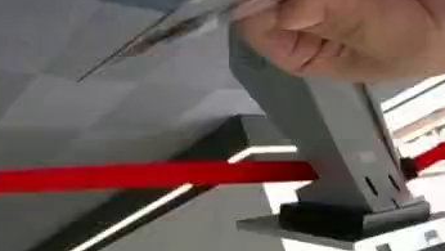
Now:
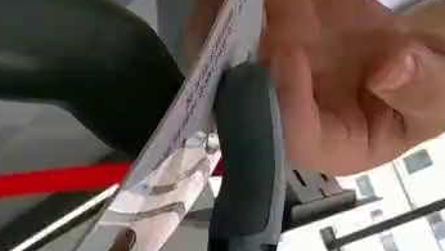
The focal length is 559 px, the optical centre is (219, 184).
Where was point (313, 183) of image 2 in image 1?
[385, 193]
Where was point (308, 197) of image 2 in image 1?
[379, 207]
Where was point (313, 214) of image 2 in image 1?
[386, 224]
